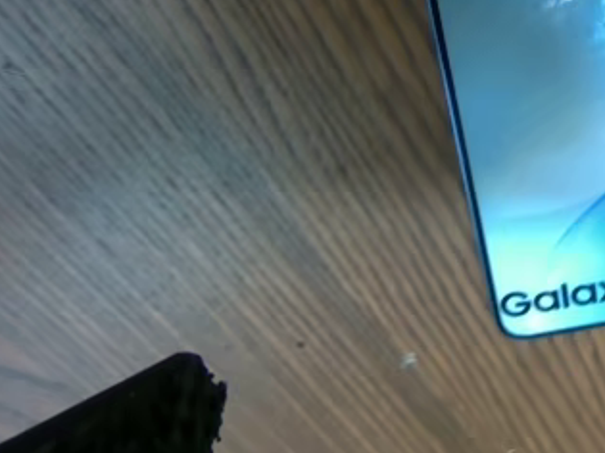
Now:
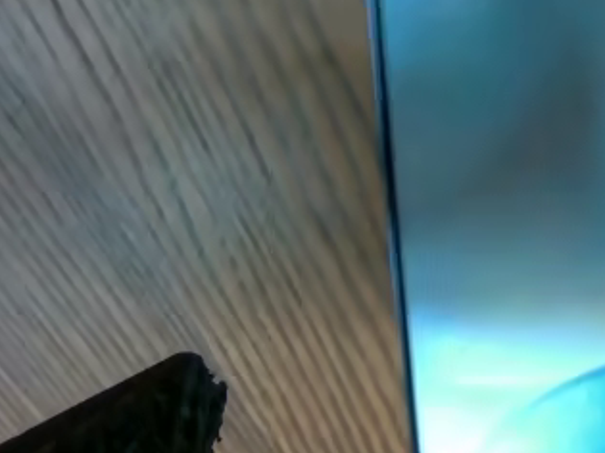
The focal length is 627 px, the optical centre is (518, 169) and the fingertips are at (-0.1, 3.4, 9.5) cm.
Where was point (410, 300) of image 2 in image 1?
[468, 142]
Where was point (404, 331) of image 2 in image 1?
[467, 174]
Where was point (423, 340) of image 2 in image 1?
[484, 179]
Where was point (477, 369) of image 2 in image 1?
[528, 198]
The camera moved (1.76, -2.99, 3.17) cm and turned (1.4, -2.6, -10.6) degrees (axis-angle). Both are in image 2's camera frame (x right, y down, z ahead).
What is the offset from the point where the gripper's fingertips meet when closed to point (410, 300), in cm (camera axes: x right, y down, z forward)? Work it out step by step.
In image 1: (468, 142)
Lens distortion: small
Corrected for the turn = (468, 142) rotated by (-1.4, 2.6, 10.6) degrees = (501, 151)
Shift in y = 151 - 300 = -149 px
Pixels from centre = 151 - 169 = -18 px
Depth = (focal length × move down - pixels from centre × move ahead) / shift = (627 × (-2.99) - (-18) × 3.17) / (-149) = (-1874.73 - (-57.06)) / (-149) = -1817.67 / (-149) = 12.2 cm
Right of the camera = (x - centre x) × depth / focal length = (410 - 518) × 12.2 / 627 = -2.1 cm
Down from the camera = (y - centre y) × depth / focal length = (300 - 169) × 12.2 / 627 = 2.5 cm
Offset = (right, down, depth) - fingertips = (-2.1, 2.5, 12.2) - (-0.1, 3.4, 9.5) = (-2.0, -0.9, 2.7) cm
If I closed now, would that point be between the fingertips? no
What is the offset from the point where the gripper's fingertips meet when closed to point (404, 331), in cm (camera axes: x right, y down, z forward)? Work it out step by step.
In image 1: (467, 174)
Lens distortion: small
Corrected for the turn = (467, 174) rotated by (-1.4, 2.6, 10.6) degrees = (494, 182)
Shift in y = 182 - 331 = -149 px
Pixels from centre = 182 - 169 = 13 px
Depth = (focal length × move down - pixels from centre × move ahead) / shift = (627 × (-2.99) - 13 × 3.17) / (-149) = (-1874.73 - 41.21) / (-149) = -1915.94 / (-149) = 12.9 cm
Right of the camera = (x - centre x) × depth / focal length = (404 - 518) × 12.9 / 627 = -2.3 cm
Down from the camera = (y - centre y) × depth / focal length = (331 - 169) × 12.9 / 627 = 3.3 cm
Offset = (right, down, depth) - fingertips = (-2.3, 3.3, 12.9) - (-0.1, 3.4, 9.5) = (-2.2, -0.1, 3.4) cm
If I closed now, would that point be between the fingertips? no
